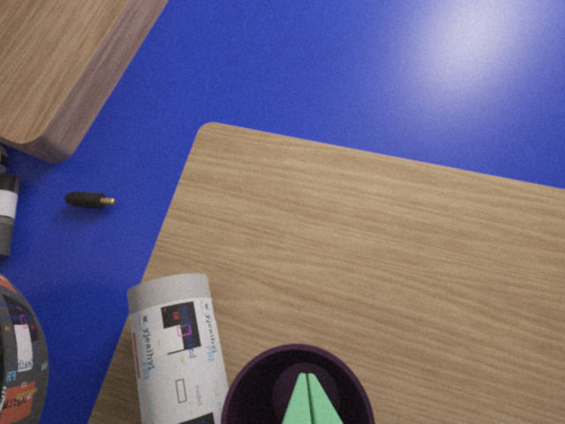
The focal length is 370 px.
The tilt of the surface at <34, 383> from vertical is 18°.
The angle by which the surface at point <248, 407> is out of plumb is 9°.
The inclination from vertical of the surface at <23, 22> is 90°.
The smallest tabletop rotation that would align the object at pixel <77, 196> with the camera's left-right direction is 7°.
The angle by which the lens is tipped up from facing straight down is 19°.
